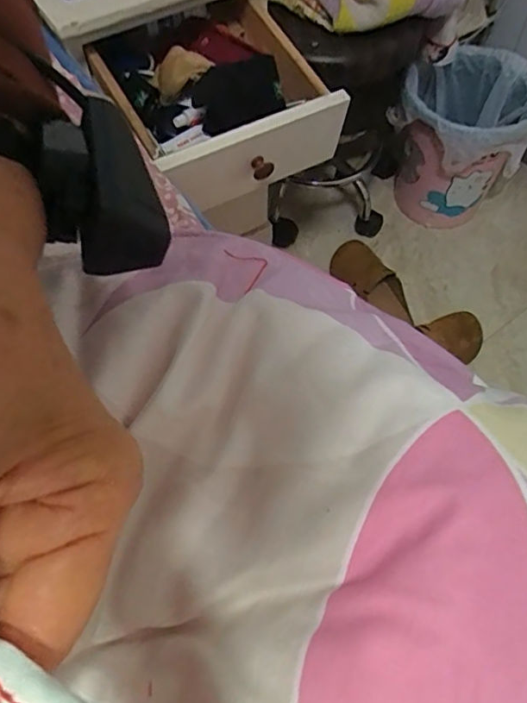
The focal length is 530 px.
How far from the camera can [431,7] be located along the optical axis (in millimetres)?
794

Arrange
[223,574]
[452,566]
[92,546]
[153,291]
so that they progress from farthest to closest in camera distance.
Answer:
[153,291] → [223,574] → [452,566] → [92,546]

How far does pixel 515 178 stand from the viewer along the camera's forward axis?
119.8 centimetres

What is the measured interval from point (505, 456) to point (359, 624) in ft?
0.304

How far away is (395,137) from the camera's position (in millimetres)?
1034

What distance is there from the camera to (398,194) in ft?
3.674

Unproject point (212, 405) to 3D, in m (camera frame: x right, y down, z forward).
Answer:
(-0.024, 0.026, 0.250)

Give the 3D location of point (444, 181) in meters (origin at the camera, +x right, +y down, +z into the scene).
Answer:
(0.348, -0.326, 1.020)

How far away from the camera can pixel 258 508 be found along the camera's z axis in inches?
9.15

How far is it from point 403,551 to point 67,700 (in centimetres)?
13.3

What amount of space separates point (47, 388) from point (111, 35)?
0.658 meters

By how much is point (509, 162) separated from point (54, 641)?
108.0cm

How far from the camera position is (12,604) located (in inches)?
5.03

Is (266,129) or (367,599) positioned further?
(266,129)

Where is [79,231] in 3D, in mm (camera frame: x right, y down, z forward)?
(-68, -45, 200)

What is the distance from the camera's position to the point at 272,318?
0.894ft

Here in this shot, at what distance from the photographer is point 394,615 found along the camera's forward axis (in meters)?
0.192

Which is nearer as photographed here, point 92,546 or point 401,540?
point 92,546

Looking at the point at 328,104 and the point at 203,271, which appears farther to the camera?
the point at 328,104

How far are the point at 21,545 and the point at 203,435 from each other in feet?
0.387

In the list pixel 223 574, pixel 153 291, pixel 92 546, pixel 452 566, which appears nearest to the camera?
pixel 92 546

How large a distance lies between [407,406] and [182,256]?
141mm

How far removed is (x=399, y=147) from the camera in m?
1.046
